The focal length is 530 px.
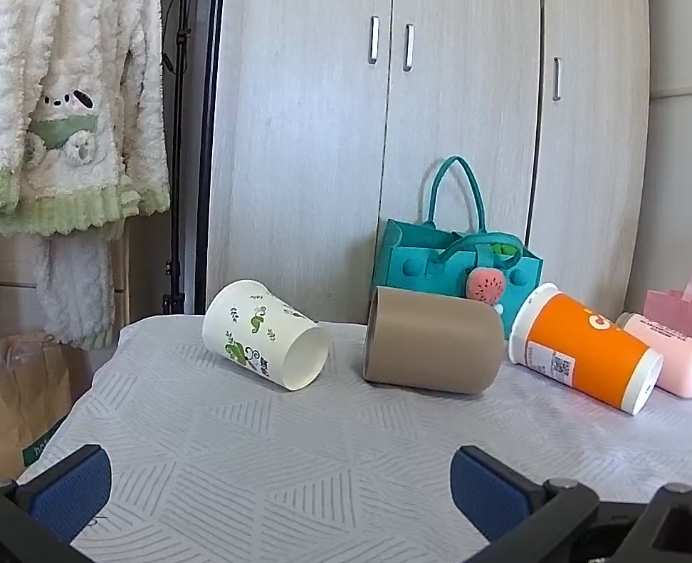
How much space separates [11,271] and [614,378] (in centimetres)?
118.4

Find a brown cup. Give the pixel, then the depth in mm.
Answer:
(432, 350), 389 mm

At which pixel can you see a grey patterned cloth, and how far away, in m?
[305,448], 0.310 m

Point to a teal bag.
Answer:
(453, 271)

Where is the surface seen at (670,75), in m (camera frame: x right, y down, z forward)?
(0.830, -0.526, 1.080)

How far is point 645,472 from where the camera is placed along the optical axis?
12.38 inches

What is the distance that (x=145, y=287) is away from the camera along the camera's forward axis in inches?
47.68

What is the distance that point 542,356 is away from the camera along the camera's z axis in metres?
0.45

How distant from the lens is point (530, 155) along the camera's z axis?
1.09 metres

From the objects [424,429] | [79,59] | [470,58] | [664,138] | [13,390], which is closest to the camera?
[424,429]

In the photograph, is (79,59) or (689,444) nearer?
(689,444)

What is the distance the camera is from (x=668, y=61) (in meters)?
1.08

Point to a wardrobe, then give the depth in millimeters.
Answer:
[411, 99], 1015 millimeters

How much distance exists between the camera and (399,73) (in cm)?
99.8

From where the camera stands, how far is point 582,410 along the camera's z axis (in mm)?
408

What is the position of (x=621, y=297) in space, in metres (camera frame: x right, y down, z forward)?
(0.717, 0.027, 1.247)

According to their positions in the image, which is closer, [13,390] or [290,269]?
[13,390]

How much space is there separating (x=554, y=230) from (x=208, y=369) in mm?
971

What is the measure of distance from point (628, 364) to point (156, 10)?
0.90 metres

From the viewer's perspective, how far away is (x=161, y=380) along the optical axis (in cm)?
36.9

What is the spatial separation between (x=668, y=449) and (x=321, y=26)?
90.7cm

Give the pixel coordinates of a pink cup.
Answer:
(669,353)
